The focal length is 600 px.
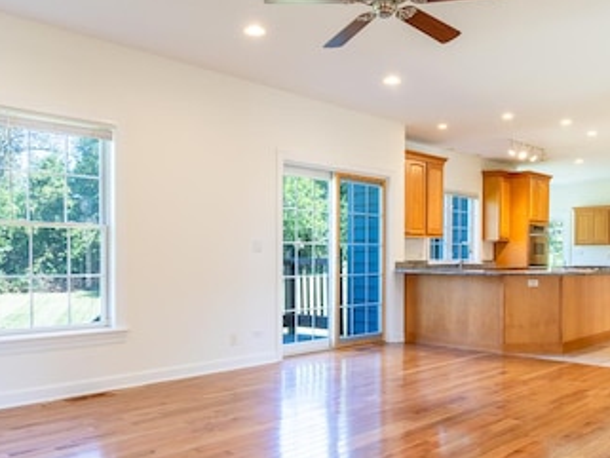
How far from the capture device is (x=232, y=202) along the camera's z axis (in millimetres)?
5961

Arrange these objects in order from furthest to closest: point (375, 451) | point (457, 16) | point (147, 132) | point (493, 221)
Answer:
point (493, 221), point (147, 132), point (457, 16), point (375, 451)

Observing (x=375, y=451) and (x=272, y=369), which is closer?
(x=375, y=451)

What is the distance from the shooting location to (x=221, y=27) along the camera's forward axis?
4.69 meters

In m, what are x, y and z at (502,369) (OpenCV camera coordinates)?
(1.96, 1.40, 5.77)

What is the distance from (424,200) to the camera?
847cm

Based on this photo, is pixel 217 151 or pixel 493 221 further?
pixel 493 221

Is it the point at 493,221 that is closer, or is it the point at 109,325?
the point at 109,325

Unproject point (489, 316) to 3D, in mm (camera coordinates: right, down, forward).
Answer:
(2171, 1034, 6899)

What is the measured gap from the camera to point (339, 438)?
355 cm

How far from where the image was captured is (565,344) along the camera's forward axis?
21.6ft

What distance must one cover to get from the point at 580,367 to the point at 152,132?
184 inches

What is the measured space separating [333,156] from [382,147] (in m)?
0.93

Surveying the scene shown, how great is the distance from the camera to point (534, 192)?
10444 millimetres

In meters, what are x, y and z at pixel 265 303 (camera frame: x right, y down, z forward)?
(-0.40, 0.78, 6.21)

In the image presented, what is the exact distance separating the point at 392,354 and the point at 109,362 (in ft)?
10.3

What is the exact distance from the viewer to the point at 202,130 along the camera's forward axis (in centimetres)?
575

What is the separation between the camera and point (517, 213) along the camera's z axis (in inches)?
403

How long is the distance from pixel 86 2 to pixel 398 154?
14.5 ft

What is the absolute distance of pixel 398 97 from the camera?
6.59 m

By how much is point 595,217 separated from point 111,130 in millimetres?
10370

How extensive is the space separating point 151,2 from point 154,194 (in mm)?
1659

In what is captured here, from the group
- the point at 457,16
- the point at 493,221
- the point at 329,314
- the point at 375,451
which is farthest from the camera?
the point at 493,221
